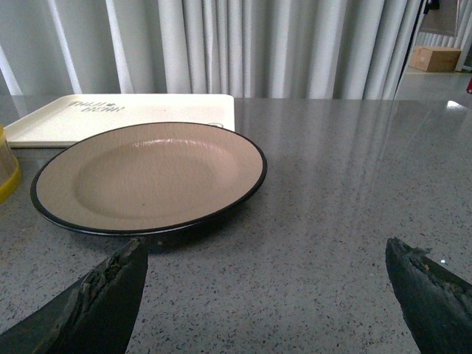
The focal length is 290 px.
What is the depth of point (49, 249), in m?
0.257
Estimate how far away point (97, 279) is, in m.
0.075
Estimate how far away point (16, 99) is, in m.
0.682
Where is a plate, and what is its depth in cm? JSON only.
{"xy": [150, 178], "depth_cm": 32.5}
